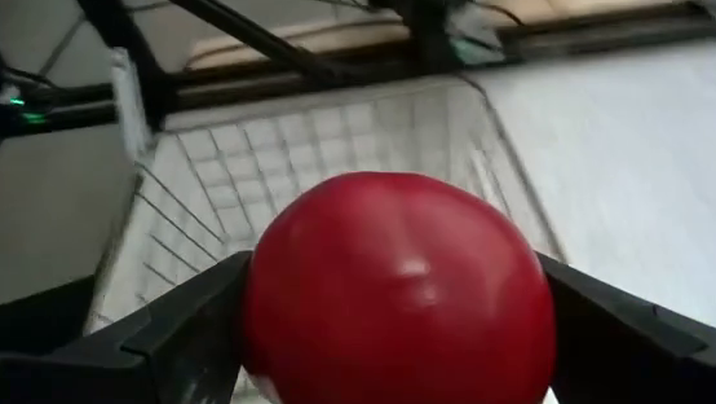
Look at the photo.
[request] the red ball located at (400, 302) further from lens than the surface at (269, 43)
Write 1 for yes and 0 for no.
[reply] 0
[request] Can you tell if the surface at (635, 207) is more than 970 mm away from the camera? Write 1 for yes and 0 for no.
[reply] 0
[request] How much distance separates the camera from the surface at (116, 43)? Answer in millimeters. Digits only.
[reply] 464
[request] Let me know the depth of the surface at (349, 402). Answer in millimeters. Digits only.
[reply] 81
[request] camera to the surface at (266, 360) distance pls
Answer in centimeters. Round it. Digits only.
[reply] 9
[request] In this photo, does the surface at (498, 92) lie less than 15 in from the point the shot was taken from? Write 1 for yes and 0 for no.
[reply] 0
